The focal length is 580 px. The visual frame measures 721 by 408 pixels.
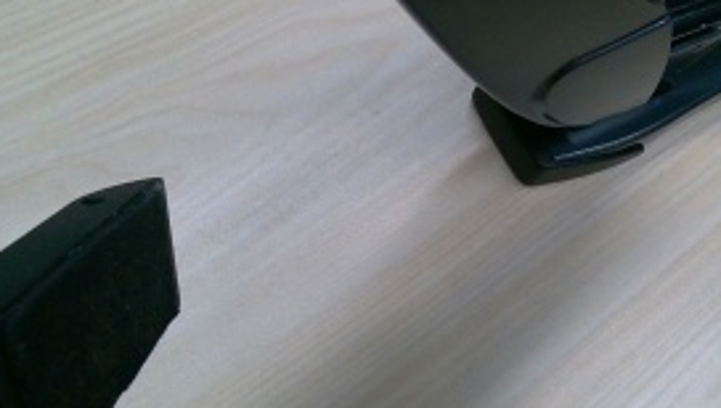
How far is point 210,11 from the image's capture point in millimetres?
232

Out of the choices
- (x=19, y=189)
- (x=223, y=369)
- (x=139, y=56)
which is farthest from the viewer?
(x=139, y=56)

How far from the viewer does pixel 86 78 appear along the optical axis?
0.219 metres

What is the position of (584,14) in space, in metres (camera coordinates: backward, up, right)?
(-0.111, 0.038, 0.045)

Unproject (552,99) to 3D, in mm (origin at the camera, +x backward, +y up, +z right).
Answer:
(-141, 26, 49)

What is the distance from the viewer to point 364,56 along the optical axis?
0.225 metres

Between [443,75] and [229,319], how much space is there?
4.70 inches

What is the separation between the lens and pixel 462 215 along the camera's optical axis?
200 millimetres

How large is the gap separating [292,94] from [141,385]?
111mm

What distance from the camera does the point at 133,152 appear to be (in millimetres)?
208

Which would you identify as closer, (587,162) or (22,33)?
(587,162)

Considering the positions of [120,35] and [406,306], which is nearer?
[406,306]

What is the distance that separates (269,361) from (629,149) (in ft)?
0.474

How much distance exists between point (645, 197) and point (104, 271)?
0.614 feet

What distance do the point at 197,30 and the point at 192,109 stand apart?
3.6 cm

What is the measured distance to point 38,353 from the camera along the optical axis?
65mm

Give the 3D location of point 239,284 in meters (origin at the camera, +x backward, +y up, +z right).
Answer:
(-0.189, -0.026, -0.038)

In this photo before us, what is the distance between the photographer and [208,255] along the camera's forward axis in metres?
0.193

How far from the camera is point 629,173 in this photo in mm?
207

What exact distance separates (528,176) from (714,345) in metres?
0.084

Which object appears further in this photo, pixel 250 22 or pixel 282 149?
pixel 250 22

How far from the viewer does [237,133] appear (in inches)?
8.31

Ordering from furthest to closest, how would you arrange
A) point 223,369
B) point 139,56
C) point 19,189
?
point 139,56 > point 19,189 > point 223,369
